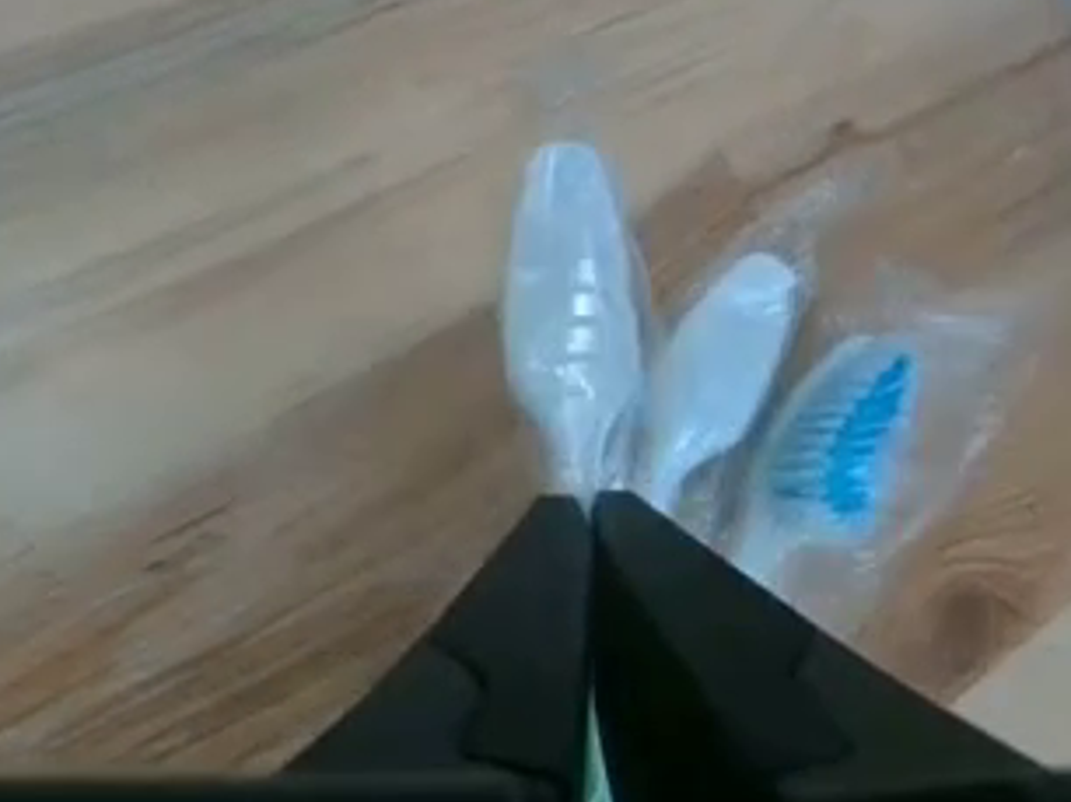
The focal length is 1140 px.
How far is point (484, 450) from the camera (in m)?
0.144
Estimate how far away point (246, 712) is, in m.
0.125
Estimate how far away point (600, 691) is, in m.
0.090
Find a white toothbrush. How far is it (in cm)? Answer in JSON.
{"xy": [712, 369], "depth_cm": 15.1}
